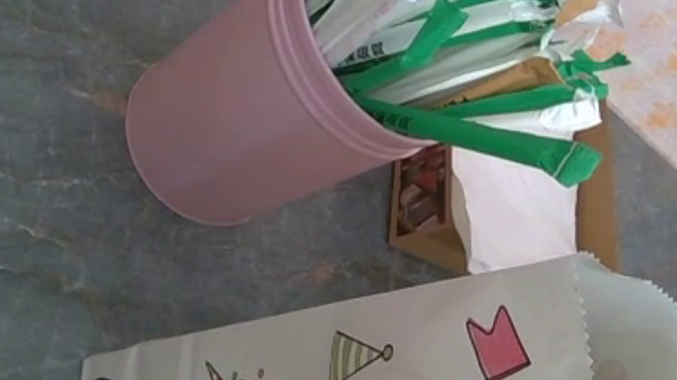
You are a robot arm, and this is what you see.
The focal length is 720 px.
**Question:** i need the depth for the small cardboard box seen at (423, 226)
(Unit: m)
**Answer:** 0.482 m

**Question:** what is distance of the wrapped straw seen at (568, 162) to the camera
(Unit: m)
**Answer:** 0.225 m

